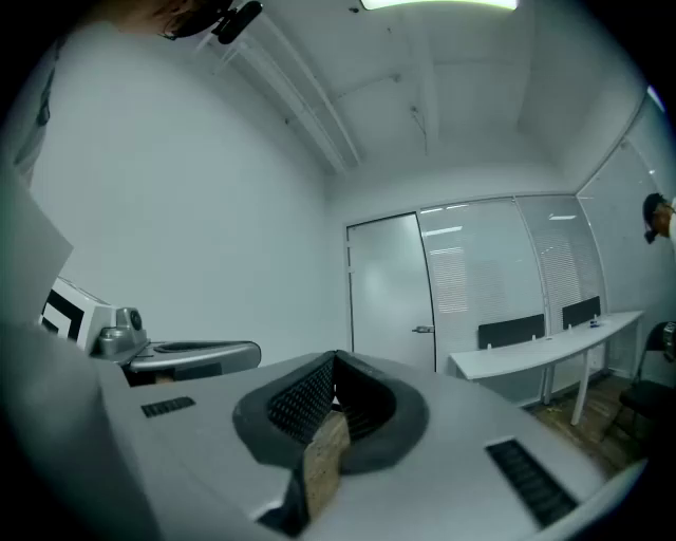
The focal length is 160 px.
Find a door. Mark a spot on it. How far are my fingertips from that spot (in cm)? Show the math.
Where the fingertips would meet: pixel (327, 345), depth ~ 10.7 cm
Door: pixel (388, 300), depth ~ 164.0 cm
Ahead = object depth - fingertip depth = 164.0 - 10.7 = 153.3 cm
Right of the fingertips ~ 54.8 cm
Down from the fingertips ~ 26.4 cm
Distance = sqrt(ahead**2 + right**2 + down**2) = sqrt(153.3**2 + 54.8**2 + 26.4**2) = 164.9 cm
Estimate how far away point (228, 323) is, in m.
0.80
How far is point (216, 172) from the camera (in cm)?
80.0
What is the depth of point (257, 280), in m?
1.04
